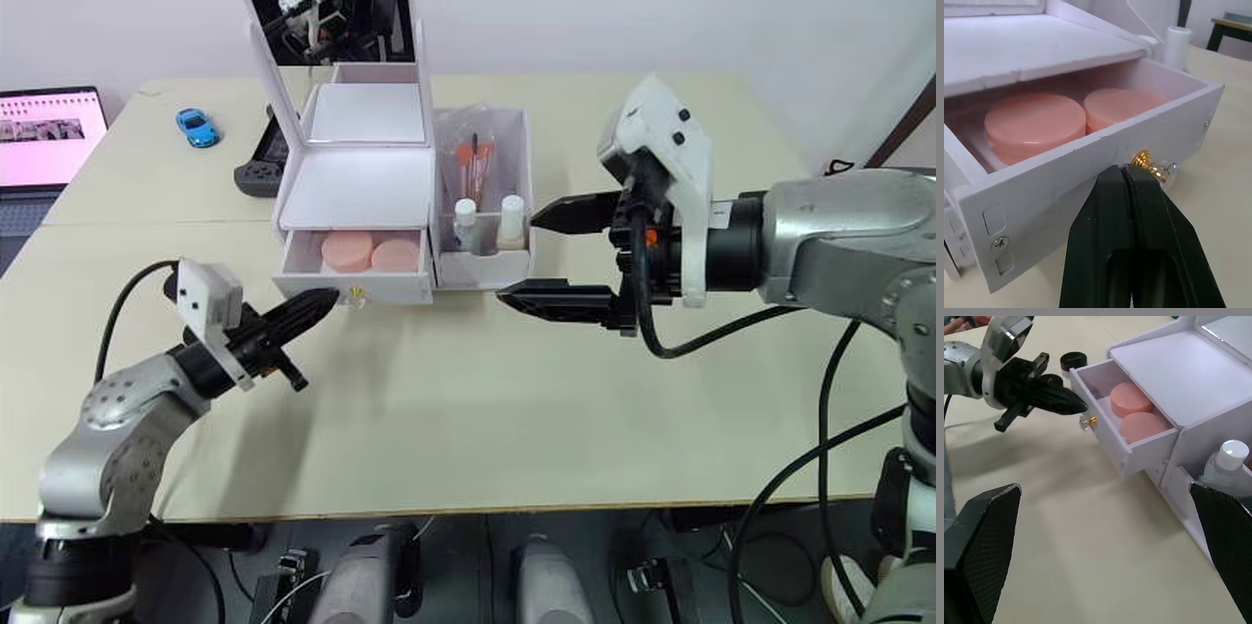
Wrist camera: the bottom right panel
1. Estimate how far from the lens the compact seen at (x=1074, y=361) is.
It's roughly 18.4 inches from the lens.
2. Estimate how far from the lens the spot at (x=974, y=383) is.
It's roughly 11.8 inches from the lens.
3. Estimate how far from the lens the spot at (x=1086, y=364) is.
It's roughly 19.0 inches from the lens.
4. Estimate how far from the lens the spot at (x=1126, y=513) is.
It's roughly 12.6 inches from the lens.
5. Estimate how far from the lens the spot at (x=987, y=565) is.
It's roughly 2.6 inches from the lens.
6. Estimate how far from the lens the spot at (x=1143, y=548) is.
It's roughly 11.6 inches from the lens.
